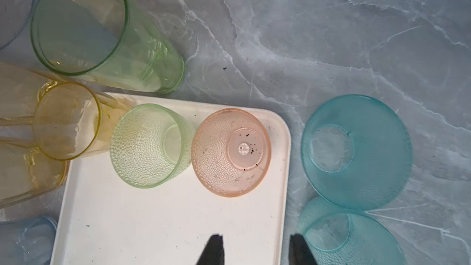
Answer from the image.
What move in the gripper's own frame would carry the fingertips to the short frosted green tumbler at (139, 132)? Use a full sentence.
It's 114 mm to the left, 47 mm down and 146 mm forward.
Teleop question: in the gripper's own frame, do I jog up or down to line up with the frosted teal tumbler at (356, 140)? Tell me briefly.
It's down in the gripper's frame.
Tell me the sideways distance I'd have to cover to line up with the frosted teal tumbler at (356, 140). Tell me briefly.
That's 73 mm to the right.
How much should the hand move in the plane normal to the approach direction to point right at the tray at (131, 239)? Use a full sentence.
The gripper should go 153 mm to the left and 189 mm down.
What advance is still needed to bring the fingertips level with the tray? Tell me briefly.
Something like 145 mm.
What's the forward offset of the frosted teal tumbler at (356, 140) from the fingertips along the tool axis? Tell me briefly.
95 mm or so.
